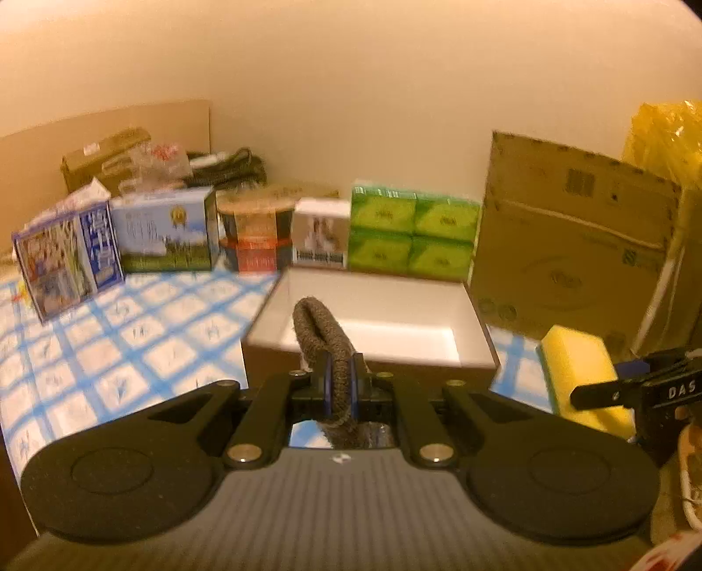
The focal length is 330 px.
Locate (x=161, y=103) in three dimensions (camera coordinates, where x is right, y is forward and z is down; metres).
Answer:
(-0.930, 1.333, -0.901)

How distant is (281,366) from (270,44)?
1.52 meters

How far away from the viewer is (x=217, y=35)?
1370 millimetres

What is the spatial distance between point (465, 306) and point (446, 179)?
73.1cm

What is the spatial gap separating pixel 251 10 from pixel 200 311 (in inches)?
61.18

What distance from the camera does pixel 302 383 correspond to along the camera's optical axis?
102mm

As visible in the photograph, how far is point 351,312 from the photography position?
2.122 feet

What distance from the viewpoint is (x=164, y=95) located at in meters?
1.36

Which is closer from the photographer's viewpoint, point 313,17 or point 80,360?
point 80,360

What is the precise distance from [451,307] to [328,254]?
29.6 cm

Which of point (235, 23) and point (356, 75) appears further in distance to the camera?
point (235, 23)

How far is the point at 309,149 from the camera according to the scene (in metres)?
1.37

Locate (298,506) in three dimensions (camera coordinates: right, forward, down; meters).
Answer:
(-0.007, 0.045, 0.039)

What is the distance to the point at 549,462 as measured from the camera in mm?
49

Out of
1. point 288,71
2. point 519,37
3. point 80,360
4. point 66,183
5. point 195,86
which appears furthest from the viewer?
point 195,86

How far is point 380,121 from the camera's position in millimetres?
1165

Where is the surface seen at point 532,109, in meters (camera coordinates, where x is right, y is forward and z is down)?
(0.643, 0.856, -0.568)

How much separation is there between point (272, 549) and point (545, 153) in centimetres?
62.1

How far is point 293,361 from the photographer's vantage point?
405mm

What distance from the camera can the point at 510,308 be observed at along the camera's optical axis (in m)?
0.61

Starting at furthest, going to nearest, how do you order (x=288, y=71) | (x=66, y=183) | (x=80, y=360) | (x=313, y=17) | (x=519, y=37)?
1. (x=288, y=71)
2. (x=313, y=17)
3. (x=66, y=183)
4. (x=519, y=37)
5. (x=80, y=360)

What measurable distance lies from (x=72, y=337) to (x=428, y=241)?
2.601ft

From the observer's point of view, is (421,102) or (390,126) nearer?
(421,102)
